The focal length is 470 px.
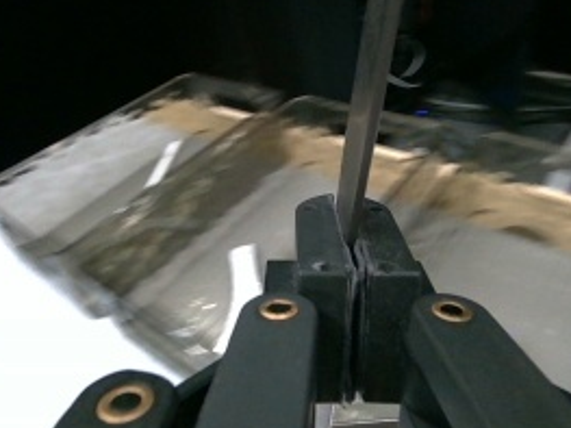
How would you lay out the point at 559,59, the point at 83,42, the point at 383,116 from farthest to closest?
the point at 559,59 → the point at 83,42 → the point at 383,116

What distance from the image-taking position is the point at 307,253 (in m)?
0.083

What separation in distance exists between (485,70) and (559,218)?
4.535ft

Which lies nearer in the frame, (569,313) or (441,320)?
(441,320)

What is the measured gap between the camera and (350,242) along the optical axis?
0.089 meters

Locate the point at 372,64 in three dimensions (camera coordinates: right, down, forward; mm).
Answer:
(14, -24, 75)

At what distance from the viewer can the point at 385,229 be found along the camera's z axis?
0.301 feet

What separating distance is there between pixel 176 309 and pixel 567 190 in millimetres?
315

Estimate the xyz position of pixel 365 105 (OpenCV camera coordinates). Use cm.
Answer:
(1.4, -1.8, 8.0)

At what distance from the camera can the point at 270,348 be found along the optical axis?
0.062m

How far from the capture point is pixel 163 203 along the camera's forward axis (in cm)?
38.6

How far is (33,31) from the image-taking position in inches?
29.14

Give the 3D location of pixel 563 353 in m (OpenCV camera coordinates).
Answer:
(0.174, 0.087, 0.295)

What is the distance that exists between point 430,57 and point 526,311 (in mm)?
1561

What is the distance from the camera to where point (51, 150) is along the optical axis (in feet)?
1.522

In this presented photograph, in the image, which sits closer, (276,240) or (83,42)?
(276,240)

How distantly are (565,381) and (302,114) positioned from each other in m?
0.314

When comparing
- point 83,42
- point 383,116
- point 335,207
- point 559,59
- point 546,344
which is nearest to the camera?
point 335,207

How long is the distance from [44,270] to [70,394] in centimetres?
12.7

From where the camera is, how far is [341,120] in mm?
453

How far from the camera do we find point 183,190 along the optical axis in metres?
0.398

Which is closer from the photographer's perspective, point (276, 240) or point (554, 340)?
point (554, 340)

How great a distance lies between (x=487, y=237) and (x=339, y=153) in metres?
0.162
